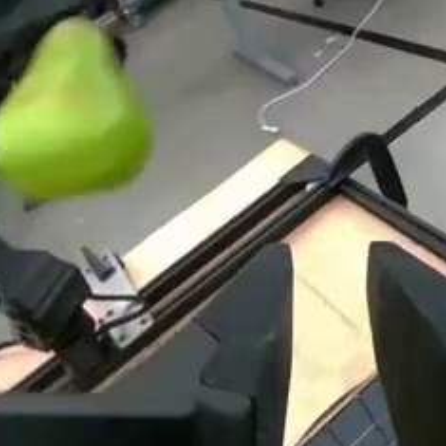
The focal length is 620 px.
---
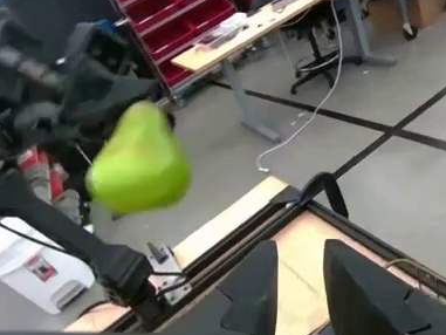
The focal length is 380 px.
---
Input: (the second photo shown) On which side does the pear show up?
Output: Left
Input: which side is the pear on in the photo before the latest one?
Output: Left
